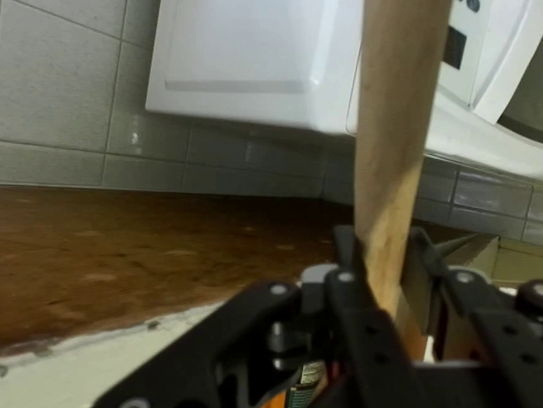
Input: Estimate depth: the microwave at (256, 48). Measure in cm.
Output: 31.9
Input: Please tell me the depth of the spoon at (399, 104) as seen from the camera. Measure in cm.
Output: 12.3
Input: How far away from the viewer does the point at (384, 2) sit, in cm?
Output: 11.2
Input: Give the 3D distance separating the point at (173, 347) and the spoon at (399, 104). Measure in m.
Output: 0.082
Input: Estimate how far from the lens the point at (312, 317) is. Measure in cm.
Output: 12.0
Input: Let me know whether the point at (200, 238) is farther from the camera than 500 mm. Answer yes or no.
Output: No.
